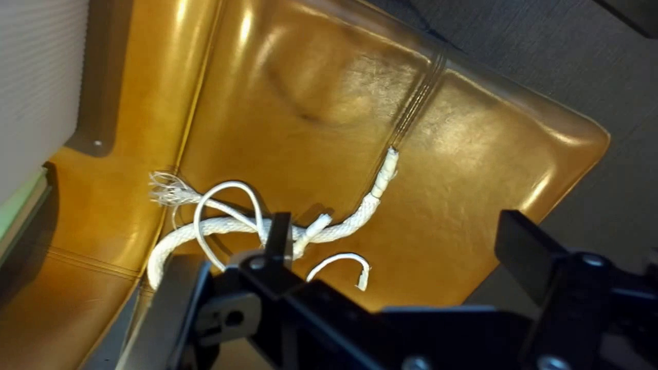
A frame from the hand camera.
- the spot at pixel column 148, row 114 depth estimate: 393 millimeters
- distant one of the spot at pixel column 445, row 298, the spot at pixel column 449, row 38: the spot at pixel column 449, row 38
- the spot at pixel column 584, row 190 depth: 1376 millimeters
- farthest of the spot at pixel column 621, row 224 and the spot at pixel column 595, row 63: the spot at pixel column 621, row 224
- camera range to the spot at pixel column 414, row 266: 514 millimeters
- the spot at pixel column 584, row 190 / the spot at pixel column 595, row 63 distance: 462 millimeters
